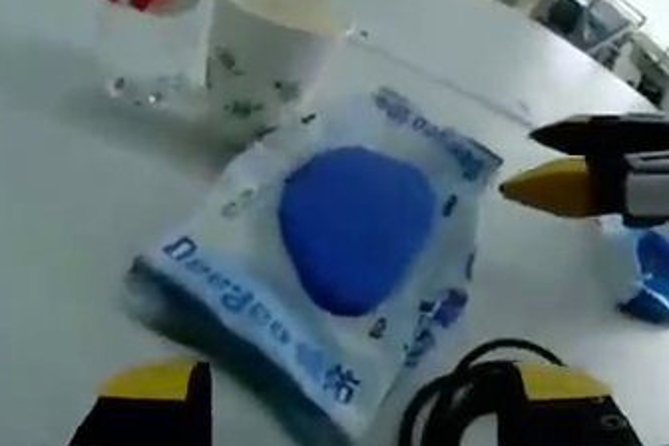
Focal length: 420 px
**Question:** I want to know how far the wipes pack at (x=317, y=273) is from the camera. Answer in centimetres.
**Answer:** 18.0

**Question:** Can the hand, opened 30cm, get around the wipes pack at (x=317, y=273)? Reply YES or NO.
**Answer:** YES.

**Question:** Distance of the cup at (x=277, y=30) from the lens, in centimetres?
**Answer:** 17.8

